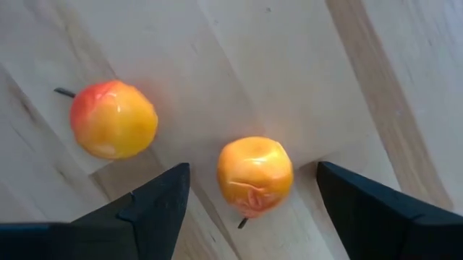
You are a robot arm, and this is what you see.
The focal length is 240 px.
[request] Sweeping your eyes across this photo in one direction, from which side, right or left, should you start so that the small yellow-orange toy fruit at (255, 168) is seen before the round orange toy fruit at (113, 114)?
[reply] Right.
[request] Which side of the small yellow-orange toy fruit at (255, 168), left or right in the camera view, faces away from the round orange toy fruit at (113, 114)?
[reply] Right.
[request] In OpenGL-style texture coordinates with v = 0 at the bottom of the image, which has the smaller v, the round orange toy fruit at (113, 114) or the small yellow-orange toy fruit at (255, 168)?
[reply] The small yellow-orange toy fruit.
